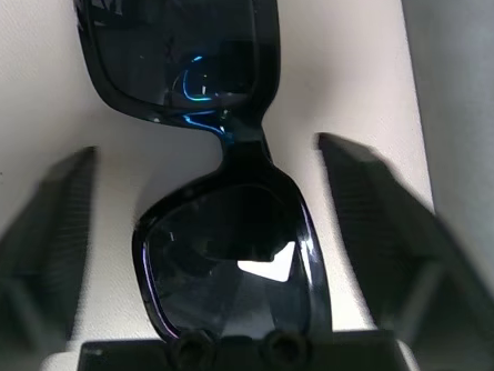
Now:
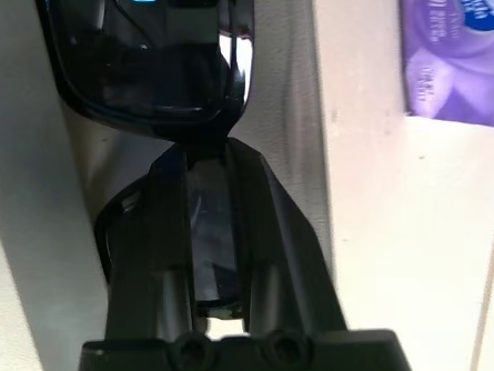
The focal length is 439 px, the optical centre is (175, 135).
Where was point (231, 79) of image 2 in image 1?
moved
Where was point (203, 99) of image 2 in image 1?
moved
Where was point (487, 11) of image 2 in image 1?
out of view
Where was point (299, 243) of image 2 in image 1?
on the gripper
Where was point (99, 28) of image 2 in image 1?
moved
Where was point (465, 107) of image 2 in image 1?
out of view
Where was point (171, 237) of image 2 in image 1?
on the gripper
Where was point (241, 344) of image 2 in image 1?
on the gripper
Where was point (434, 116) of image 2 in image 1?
out of view
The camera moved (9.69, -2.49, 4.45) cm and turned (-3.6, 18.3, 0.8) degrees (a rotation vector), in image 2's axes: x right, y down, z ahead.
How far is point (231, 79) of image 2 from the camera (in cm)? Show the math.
Match in image 1: it moved, so can't triangulate
Depth ≈ 11.1 cm
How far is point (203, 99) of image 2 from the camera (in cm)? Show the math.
Match in image 1: it moved, so can't triangulate
Depth ≈ 11.2 cm
